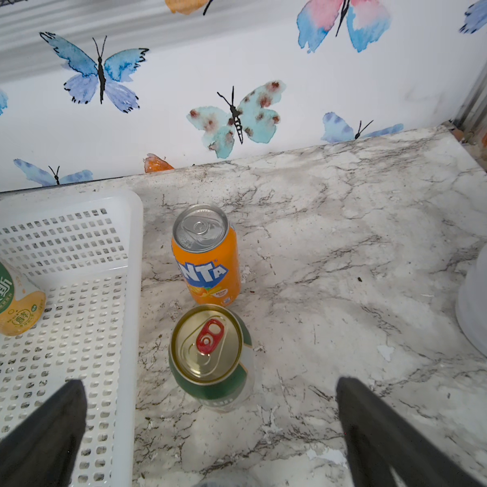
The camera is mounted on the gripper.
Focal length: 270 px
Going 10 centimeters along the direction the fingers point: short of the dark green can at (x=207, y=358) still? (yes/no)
No

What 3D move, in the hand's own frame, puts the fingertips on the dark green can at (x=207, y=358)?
0.1 centimeters to the right, then 6.7 centimeters down, then 7.5 centimeters forward

